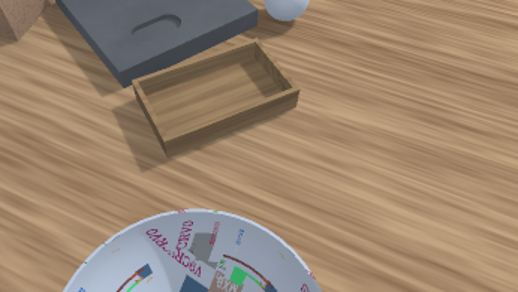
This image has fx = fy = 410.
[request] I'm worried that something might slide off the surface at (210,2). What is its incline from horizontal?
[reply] 0 deg
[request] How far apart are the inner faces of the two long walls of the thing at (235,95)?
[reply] 5.6 cm
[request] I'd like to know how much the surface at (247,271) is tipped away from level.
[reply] 48 deg
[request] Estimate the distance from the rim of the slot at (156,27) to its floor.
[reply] 0.4 cm
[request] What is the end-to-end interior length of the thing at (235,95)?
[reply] 9.8 cm
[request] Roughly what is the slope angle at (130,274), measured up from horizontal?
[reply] 51 deg
